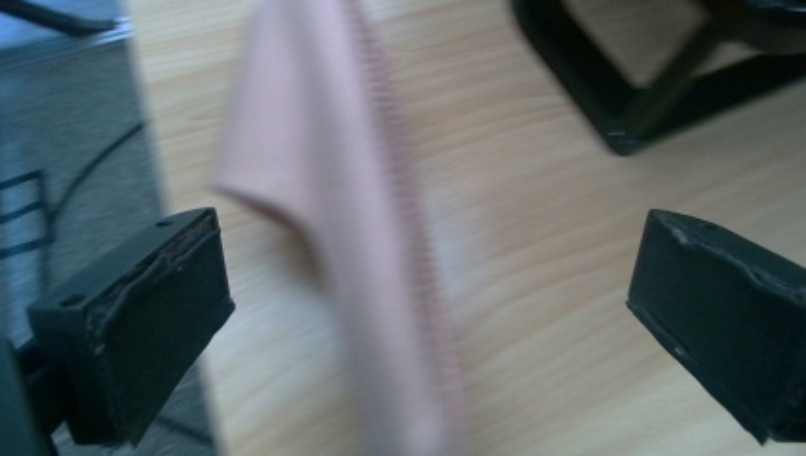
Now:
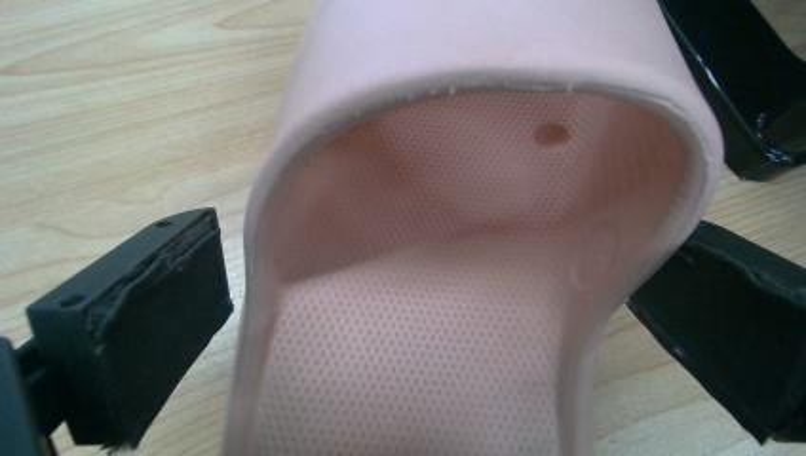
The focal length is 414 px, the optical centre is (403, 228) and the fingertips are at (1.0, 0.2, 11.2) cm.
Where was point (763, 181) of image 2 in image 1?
[631, 155]
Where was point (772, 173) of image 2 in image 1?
[633, 149]
